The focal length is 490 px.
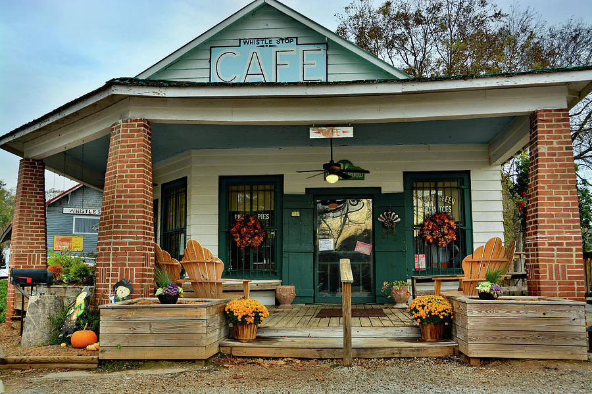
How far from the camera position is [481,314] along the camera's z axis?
4.88m

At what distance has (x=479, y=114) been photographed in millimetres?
6062

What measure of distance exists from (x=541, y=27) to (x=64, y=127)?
719 inches

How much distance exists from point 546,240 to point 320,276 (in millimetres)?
3900

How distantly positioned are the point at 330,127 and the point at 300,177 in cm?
229

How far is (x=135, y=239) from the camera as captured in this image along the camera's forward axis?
5.85 meters

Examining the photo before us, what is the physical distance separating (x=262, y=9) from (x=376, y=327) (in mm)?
6195

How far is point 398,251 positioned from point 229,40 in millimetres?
4883

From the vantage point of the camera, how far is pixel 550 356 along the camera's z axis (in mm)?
4820

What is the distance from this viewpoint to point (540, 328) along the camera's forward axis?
4848 mm

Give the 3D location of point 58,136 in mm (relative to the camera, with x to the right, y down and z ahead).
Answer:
(-3572, -916, 7324)

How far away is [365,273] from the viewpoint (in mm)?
8430

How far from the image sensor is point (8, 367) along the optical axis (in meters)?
5.19

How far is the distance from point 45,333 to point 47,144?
3062 millimetres

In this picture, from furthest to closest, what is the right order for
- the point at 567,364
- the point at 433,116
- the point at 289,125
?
the point at 289,125, the point at 433,116, the point at 567,364

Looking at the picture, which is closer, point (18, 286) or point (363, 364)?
point (363, 364)

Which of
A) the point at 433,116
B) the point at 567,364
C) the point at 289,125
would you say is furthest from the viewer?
the point at 289,125

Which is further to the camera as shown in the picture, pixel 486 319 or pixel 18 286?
pixel 18 286

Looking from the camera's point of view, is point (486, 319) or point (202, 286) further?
point (202, 286)

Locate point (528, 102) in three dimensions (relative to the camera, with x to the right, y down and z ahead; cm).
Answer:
(281, -114, 588)

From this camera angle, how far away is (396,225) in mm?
8320

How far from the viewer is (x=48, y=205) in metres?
23.0

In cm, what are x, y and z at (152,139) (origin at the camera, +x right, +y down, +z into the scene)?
(-236, -94, 797)
